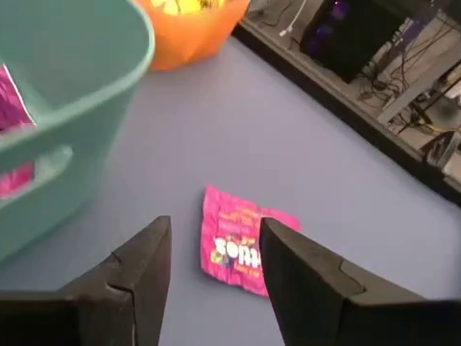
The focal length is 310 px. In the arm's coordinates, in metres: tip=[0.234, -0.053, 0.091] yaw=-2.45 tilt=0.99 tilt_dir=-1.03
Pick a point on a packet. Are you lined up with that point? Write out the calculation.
Packet: pixel (244, 251)
Spot straight below the gripper: (168, 297)
Offset right in the picture ≈ 0.053 m
Offset up in the picture ≈ 0.034 m
Picture right, in the arm's axes = (cos(yaw), sin(yaw)) = (cos(-2.45), sin(-2.45)) = (-0.770, -0.638)
Picture up, in the arm's axes = (-sin(yaw), cos(yaw)) = (0.638, -0.770)
Move = offset right * picture right + offset up * picture up = 0.053 * (-0.770, -0.638) + 0.034 * (0.638, -0.770) = (-0.019, -0.060) m
Goal = tip + move = (0.234, -0.053) + (-0.019, -0.060) = (0.215, -0.113) m
Distance to move = sqrt((-0.019)^2 + (-0.060)^2) = 0.063 m
Lined up (within 0.02 m)? 0.063 >= 0.02, so no
